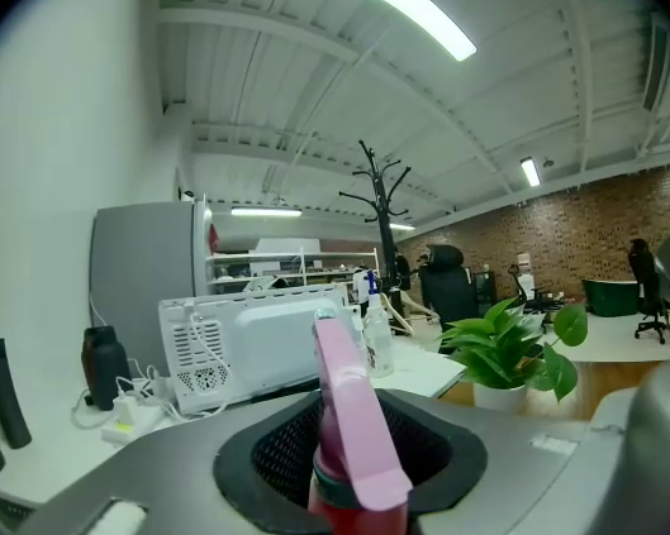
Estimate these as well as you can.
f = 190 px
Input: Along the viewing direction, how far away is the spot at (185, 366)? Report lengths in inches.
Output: 11.4 in
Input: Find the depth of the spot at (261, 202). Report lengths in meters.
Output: 3.452 m
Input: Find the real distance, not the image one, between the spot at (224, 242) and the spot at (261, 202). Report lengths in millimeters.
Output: 1177 mm
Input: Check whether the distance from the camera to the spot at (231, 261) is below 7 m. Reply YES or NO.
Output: YES
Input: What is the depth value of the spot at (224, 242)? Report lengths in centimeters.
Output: 371.5 cm
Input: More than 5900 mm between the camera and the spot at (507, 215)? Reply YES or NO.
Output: NO
